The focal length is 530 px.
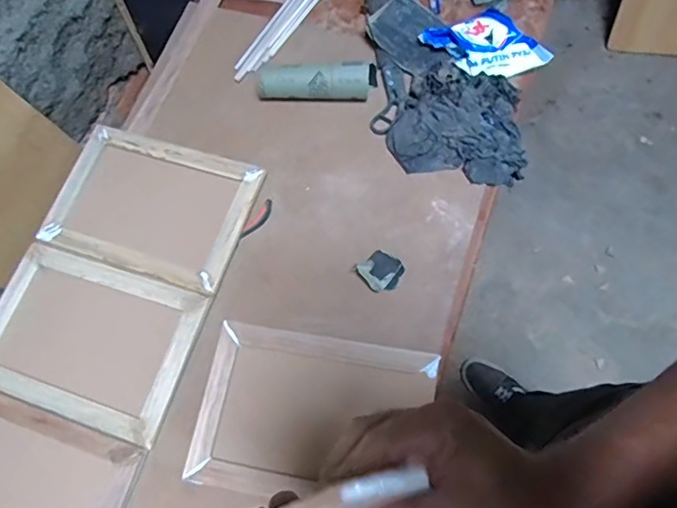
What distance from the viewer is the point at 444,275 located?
73.4 cm

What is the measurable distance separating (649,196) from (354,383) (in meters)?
1.264

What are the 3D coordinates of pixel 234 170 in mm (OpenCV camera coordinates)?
(-155, -126, 787)

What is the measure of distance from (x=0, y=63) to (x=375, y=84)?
700mm

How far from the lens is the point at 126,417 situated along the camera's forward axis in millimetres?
689

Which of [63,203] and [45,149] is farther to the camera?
[45,149]

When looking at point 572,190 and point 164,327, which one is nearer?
point 164,327

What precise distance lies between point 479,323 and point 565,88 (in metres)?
0.758

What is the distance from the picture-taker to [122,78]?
129.3 cm

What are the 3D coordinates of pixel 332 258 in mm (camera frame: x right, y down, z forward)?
(-9, 7, 761)

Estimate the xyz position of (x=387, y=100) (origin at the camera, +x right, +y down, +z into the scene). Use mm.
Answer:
(76, -240, 821)

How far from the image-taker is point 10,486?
673mm

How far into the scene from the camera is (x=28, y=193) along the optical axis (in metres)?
1.012

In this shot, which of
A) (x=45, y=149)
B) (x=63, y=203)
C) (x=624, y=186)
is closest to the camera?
(x=63, y=203)

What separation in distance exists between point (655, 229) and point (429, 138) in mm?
1066

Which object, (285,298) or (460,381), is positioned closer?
(285,298)

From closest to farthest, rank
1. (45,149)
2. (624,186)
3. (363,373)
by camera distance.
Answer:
(363,373), (45,149), (624,186)

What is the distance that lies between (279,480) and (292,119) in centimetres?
53.3

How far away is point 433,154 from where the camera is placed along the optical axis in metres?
0.774

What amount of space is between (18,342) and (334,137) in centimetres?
54.8

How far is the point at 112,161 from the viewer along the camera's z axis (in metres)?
0.807

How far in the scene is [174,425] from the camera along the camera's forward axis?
68.6cm

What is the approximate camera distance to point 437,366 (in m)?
0.675
